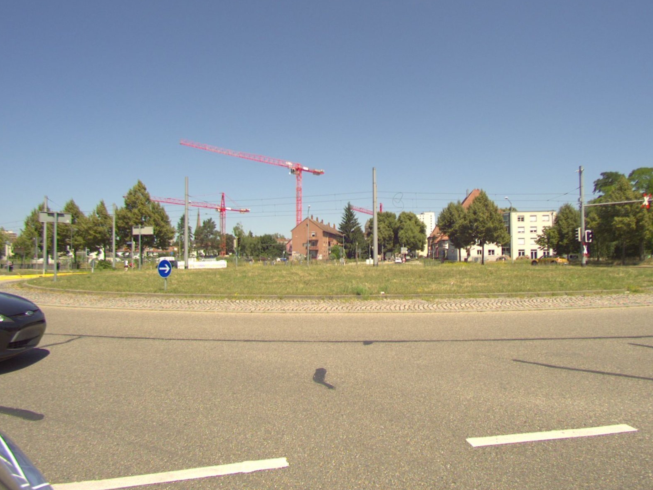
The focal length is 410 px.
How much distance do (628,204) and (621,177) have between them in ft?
13.0

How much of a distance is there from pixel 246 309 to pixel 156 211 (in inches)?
2736

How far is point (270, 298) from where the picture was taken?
39.1 feet

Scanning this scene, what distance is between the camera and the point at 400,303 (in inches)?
416

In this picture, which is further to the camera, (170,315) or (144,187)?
(144,187)

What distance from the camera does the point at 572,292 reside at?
12056 mm

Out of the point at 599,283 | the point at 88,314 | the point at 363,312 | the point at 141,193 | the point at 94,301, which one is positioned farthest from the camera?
the point at 141,193

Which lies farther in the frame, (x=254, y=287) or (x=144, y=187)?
(x=144, y=187)

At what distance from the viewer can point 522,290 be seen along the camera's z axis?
12136 millimetres

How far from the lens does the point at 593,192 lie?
61.5 metres

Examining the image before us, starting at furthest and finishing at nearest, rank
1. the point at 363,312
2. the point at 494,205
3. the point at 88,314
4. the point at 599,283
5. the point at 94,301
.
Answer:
the point at 494,205 → the point at 599,283 → the point at 94,301 → the point at 88,314 → the point at 363,312

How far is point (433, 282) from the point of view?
15.8m

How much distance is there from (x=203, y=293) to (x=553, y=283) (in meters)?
12.1

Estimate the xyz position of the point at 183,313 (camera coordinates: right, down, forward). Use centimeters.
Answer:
(-342, 161, 1005)

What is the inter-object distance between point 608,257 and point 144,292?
3090 inches

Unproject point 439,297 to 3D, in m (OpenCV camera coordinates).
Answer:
(3.13, 1.40, 11.41)

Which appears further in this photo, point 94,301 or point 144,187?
point 144,187

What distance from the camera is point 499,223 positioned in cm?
6583

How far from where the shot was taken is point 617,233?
2195 inches

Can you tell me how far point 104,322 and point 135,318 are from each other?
63 cm

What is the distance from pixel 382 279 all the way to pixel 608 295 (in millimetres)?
8018

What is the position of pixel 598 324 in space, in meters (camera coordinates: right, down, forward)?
(5.18, 1.47, 7.78)

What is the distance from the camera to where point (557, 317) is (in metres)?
8.77
